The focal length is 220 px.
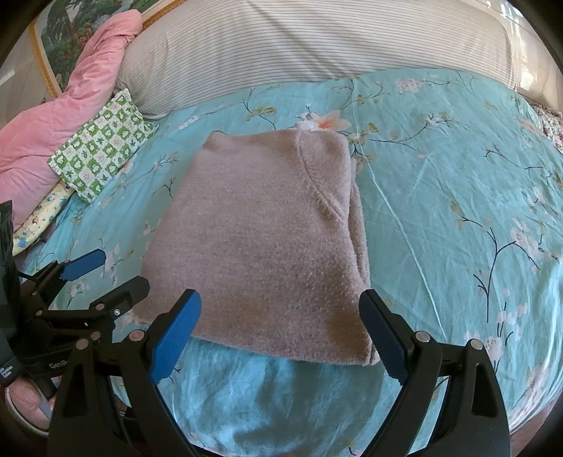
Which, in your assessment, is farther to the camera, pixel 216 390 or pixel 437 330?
pixel 216 390

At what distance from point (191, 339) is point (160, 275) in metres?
0.069

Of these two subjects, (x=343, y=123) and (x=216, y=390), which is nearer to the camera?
(x=216, y=390)

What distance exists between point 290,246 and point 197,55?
618 millimetres

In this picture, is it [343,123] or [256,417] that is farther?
[343,123]

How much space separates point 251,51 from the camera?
0.415 m

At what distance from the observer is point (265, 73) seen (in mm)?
468

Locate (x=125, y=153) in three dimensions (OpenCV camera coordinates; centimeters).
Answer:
(-47.1, -24.0, 50.3)

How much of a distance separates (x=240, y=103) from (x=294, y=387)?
1.835ft

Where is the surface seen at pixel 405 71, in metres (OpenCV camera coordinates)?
(0.319, -0.408, 0.362)

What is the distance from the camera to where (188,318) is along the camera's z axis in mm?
92

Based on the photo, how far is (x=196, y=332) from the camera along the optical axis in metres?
0.151

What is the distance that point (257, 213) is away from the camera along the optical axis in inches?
7.38

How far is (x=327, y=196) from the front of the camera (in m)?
0.187

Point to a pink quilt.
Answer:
(67,113)

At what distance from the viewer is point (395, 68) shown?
384 millimetres

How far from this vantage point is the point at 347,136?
32.0 centimetres

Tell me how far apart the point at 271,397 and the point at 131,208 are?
41.9 cm
